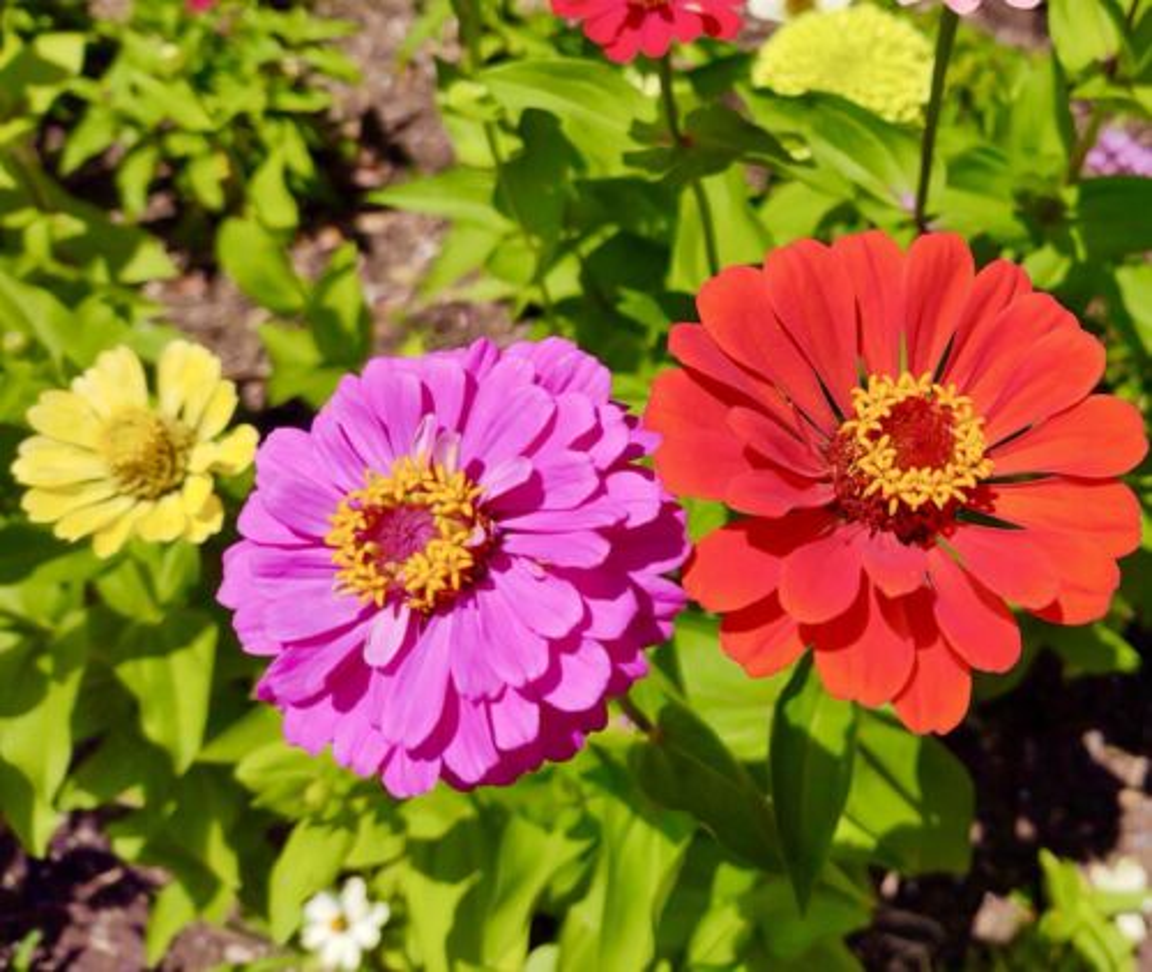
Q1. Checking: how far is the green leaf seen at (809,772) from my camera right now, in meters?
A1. 0.298 meters.

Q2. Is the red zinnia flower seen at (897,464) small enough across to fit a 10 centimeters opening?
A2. Yes.

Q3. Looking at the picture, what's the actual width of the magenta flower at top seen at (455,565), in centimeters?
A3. 7.3 centimeters.

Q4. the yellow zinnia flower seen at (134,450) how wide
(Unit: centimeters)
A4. 5.1 centimeters.

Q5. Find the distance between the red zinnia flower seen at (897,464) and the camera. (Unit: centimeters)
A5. 26.8 centimeters.

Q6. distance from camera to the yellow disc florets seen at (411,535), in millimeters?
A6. 263 millimeters.

